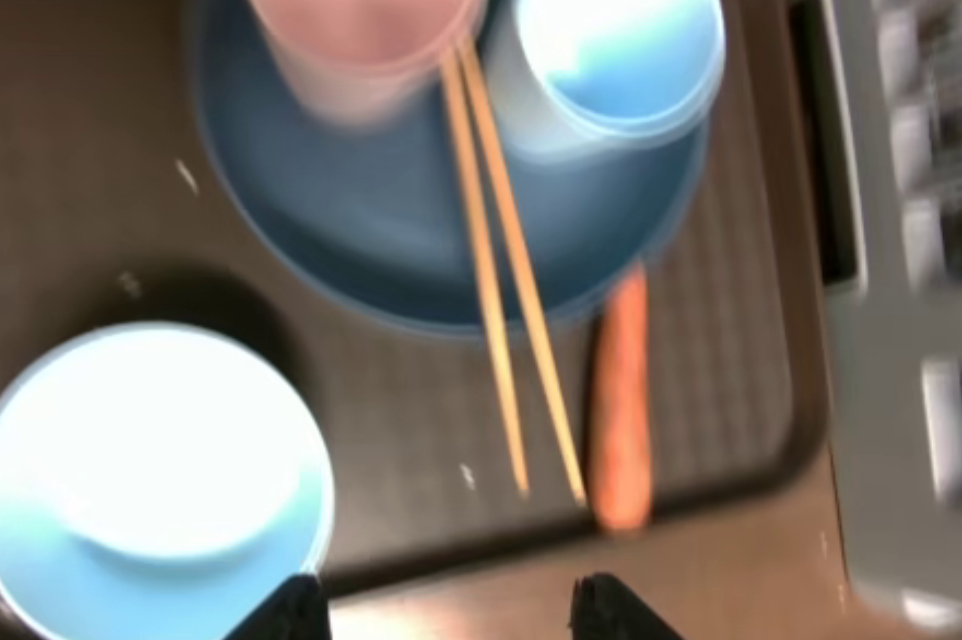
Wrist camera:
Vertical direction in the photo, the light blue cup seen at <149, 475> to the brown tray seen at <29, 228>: up.
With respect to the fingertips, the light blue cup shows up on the left side of the frame.
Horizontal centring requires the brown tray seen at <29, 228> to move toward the right.
